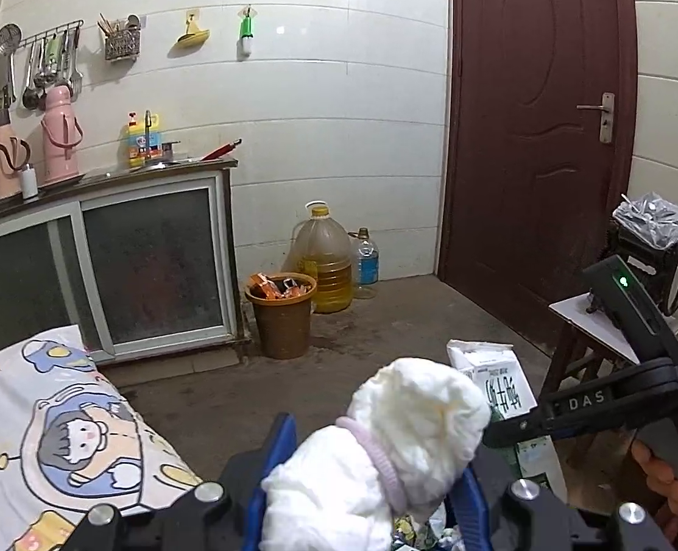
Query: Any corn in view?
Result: no
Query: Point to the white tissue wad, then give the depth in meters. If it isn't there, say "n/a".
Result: 396,461, 0.09 m
